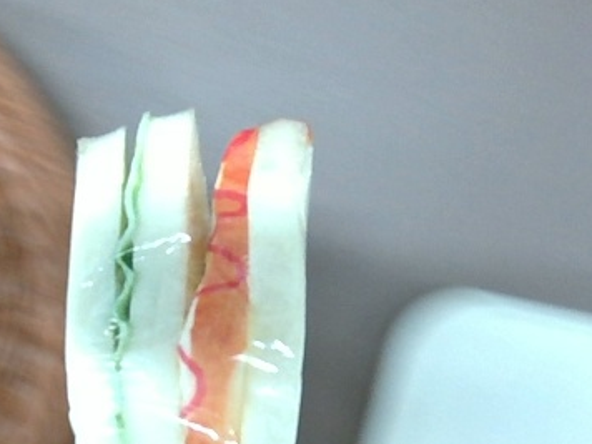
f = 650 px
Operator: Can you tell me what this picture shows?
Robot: A toy-like sandwich in clear wrapping, with white bread-like layers and green and orange-red fillings, is seen against a grey surface, with a blurry brown object on the left and a pale, rounded-corner object at the lower right.
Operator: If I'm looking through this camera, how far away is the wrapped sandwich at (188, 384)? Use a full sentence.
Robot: As far as I can tell, the wrapped sandwich at (188, 384) is 116 mm from the camera.
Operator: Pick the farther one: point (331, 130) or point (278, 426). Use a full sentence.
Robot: Of point (331, 130) and point (278, 426), the more remote from the camera is point (331, 130).
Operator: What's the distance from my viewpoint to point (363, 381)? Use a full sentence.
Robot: In camera coordinates, point (363, 381) has a depth of 301 mm.
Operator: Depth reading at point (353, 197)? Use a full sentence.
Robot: The picture puts point (353, 197) at a depth of 293 mm.
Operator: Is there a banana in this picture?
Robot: No, there is no banana in view.
